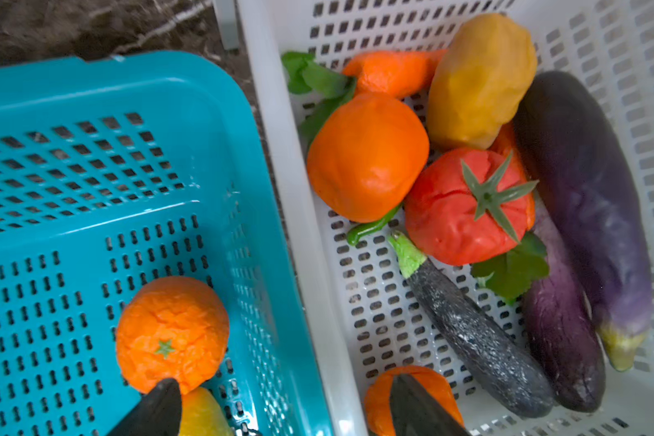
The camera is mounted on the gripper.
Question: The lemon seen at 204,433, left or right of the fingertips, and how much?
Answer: Left 4.9 cm.

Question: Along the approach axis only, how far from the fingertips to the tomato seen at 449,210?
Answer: 10.4 cm.

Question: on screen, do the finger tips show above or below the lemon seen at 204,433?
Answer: Above.

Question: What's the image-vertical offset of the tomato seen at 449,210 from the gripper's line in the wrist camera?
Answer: Up 1.8 cm.

